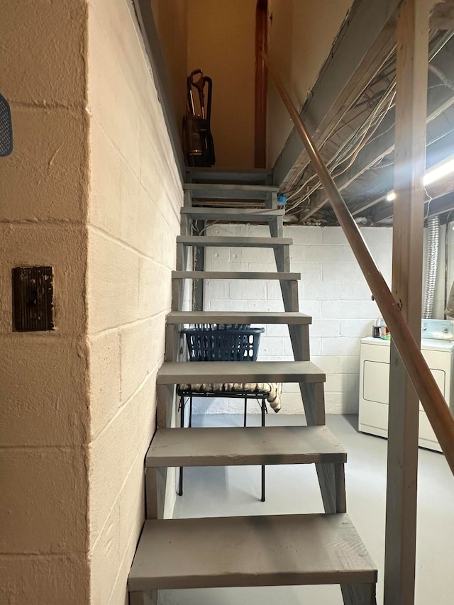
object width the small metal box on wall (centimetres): 8
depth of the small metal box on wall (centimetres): 73
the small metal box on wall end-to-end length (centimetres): 13
